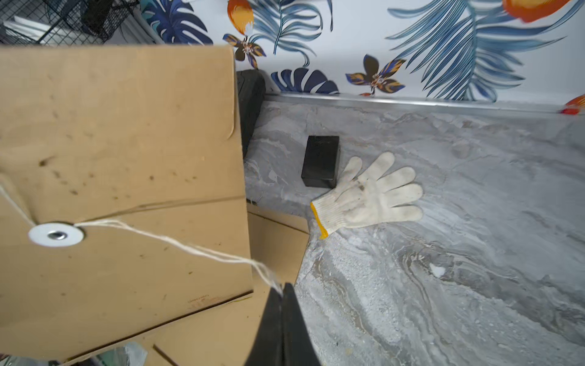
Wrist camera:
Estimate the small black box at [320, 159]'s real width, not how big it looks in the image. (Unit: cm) 7.5 cm
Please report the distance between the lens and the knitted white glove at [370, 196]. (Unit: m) 0.413 m
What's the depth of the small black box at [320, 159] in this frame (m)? 0.437 m
